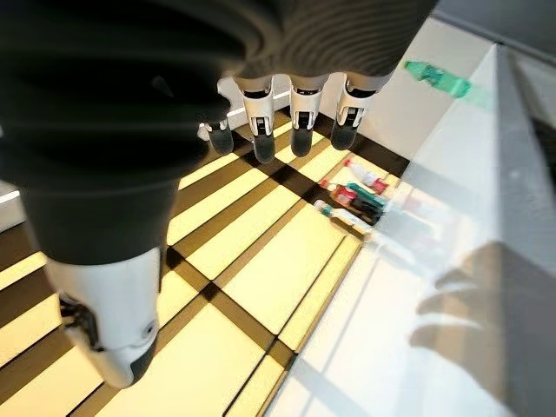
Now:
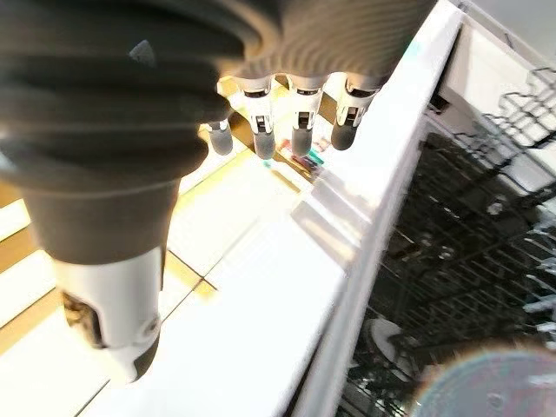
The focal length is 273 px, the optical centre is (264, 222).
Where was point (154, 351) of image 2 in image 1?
on the gripper
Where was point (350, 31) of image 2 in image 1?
on the gripper
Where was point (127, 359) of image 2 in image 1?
on the gripper
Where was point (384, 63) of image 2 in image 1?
on the gripper
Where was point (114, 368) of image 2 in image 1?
on the gripper
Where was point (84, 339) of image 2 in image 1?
on the gripper
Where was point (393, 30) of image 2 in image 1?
on the gripper
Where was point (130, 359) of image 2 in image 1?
on the gripper
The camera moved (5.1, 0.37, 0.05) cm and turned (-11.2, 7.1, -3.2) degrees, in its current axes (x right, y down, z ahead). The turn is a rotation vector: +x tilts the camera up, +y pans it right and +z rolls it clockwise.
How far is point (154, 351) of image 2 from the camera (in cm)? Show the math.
Match in image 1: it moves with the camera, so can't triangulate
Estimated depth: about 8.0 cm
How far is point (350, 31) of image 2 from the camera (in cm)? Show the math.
Match in image 1: it moves with the camera, so can't triangulate
Estimated depth: about 7.4 cm
